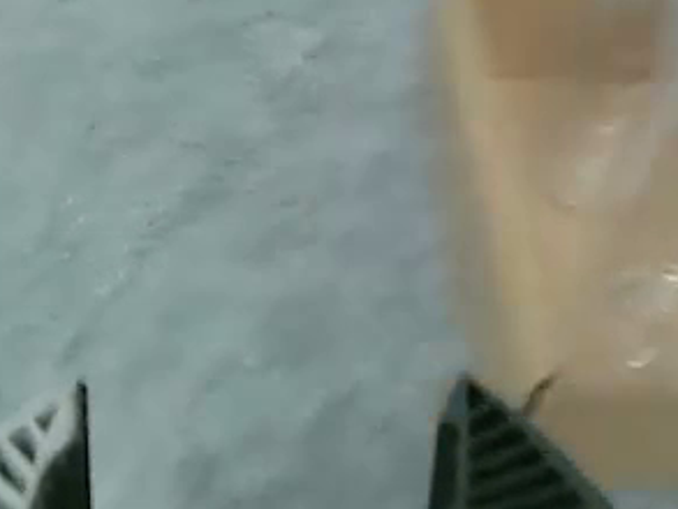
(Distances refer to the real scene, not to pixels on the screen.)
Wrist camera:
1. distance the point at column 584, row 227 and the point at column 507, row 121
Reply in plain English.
distance from the point at column 584, row 227 to the point at column 507, row 121 is roughly 4.9 cm
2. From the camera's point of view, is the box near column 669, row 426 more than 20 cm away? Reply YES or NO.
YES.
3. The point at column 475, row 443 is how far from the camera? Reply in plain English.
Measured from the camera, the point at column 475, row 443 is 11.8 cm away.
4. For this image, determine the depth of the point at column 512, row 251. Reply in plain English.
As far as I can tell, the point at column 512, row 251 is 25.6 cm from the camera.
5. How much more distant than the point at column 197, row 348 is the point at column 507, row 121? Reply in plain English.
Taking the point at column 197, row 348 as the reference, the point at column 507, row 121 is farther away by 6.4 cm.
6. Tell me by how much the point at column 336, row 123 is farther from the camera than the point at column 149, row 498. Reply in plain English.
From the camera, the point at column 336, row 123 is more distant than the point at column 149, row 498 by 8.9 cm.
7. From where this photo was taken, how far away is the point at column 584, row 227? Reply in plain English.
The point at column 584, row 227 lies at roughly 33.4 cm from the camera.
